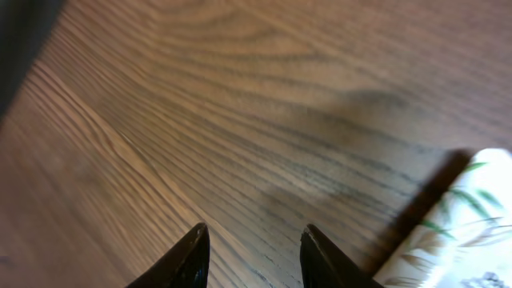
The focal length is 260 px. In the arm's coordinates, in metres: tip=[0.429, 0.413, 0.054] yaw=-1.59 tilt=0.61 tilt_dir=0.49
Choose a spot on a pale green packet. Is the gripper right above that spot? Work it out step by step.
Pale green packet: pixel (454, 253)
Going straight down, the gripper lands at: (287, 212)
Offset right in the image ≈ 0.078 m
Offset up in the image ≈ -0.012 m
Image right, in the arm's axes = (cos(yaw), sin(yaw)) = (cos(-1.59), sin(-1.59)) = (-0.019, -1.000)
Image up, in the arm's axes = (-sin(yaw), cos(yaw)) = (1.000, -0.019)
Move = offset right × image right + offset up × image up = 0.078 × (-0.019, -1.000) + (-0.012) × (1.000, -0.019) = (-0.013, -0.078) m
New position = tip + move = (0.429, 0.413) + (-0.013, -0.078) = (0.416, 0.335) m
Distance to move = √((-0.013)² + (-0.078)²) = 0.079 m
Lined up (within 0.02 m)? 0.079 ≥ 0.02, so no
